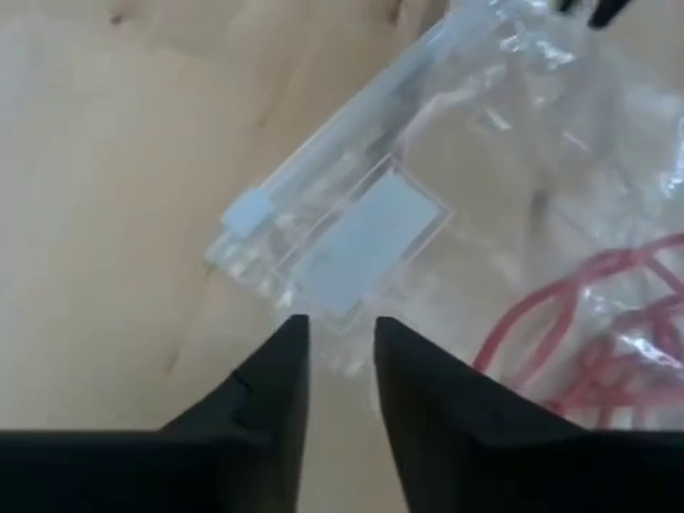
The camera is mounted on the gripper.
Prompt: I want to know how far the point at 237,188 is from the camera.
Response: Approx. 0.137 m.

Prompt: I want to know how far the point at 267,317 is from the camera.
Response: Approx. 0.128 m.

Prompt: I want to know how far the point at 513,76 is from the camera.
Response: Approx. 0.178 m.

